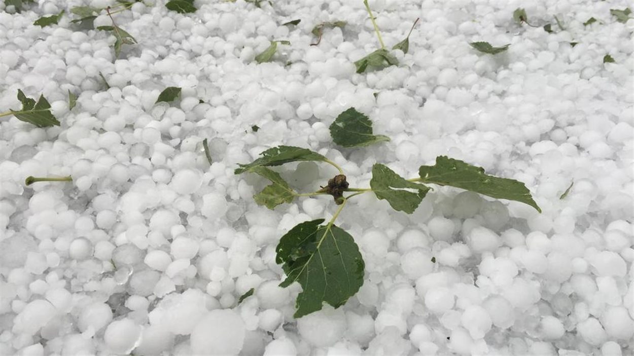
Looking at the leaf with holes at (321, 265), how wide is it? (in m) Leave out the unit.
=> 0.052
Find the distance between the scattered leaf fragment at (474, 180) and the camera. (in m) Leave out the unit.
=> 0.443
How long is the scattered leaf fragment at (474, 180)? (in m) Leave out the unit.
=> 0.075
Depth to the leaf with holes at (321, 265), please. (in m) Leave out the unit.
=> 0.422
